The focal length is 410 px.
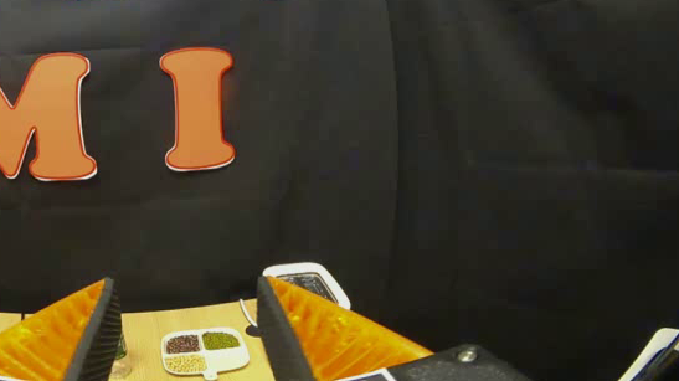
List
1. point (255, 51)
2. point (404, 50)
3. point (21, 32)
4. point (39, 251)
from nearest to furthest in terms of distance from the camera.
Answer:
point (21, 32), point (39, 251), point (255, 51), point (404, 50)

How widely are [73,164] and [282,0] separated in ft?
2.130

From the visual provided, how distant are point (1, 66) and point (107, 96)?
0.246 m

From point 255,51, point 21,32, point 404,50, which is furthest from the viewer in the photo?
point 404,50

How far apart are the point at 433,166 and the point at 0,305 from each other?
1.086 meters

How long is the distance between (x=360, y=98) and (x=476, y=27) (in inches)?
13.96

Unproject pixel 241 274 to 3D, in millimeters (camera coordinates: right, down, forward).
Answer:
(-219, 233, 921)

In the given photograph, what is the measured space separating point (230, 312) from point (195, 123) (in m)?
0.463

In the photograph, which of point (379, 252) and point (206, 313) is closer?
point (206, 313)

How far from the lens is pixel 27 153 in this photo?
1.985ft

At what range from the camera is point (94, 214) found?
0.709 m

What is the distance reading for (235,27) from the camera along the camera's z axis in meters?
0.794

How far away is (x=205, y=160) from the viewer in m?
0.815

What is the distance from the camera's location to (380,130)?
40.29 inches

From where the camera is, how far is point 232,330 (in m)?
0.687

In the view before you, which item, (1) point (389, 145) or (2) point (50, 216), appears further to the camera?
(1) point (389, 145)

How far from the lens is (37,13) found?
0.555 meters

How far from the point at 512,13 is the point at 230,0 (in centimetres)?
64.9

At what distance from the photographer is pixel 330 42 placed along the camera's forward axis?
3.054 feet

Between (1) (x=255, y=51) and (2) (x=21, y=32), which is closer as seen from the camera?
(2) (x=21, y=32)

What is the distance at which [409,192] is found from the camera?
1.033 m

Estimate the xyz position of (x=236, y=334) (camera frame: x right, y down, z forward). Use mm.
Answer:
(-161, 305, 677)

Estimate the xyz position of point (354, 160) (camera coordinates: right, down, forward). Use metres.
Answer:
(0.038, -0.082, 1.005)
